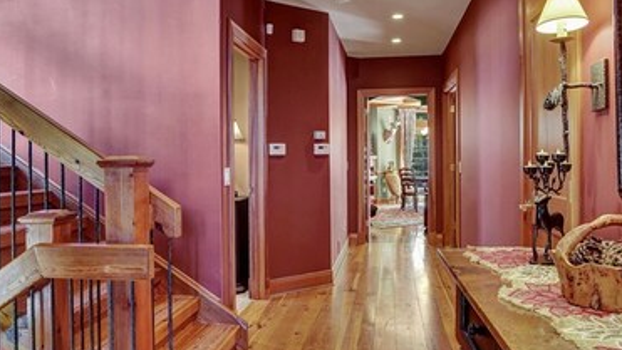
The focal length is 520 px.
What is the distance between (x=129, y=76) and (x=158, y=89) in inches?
9.4

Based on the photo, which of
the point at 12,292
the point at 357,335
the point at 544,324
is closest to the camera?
the point at 544,324

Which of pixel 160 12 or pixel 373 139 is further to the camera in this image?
pixel 373 139

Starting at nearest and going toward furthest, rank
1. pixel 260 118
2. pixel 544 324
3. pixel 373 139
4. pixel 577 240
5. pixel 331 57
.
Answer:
1. pixel 544 324
2. pixel 577 240
3. pixel 260 118
4. pixel 331 57
5. pixel 373 139

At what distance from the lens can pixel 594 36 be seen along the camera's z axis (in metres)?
1.92

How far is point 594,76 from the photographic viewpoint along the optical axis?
1.89 m

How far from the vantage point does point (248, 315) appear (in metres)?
4.00

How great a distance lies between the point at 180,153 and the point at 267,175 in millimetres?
1218

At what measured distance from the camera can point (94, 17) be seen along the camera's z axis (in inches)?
142

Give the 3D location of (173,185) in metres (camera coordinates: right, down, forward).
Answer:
(-0.94, 0.07, 3.52)

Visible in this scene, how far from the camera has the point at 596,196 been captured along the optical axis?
1.94 metres

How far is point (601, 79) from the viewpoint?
1828mm

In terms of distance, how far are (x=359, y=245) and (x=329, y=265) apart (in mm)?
2247

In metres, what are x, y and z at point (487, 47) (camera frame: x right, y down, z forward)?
(1.38, -1.00, 4.11)

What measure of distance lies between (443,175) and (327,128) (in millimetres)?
2741

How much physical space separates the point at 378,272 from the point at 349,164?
84.7 inches

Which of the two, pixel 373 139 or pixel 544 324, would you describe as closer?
pixel 544 324

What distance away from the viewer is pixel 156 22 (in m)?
3.52

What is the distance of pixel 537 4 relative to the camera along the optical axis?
2.70 m

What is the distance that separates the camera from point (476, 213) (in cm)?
456

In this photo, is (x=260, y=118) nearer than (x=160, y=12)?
No

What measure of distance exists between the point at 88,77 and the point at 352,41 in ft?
11.9

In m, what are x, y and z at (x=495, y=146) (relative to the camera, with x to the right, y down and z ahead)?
(1.36, -0.21, 3.85)
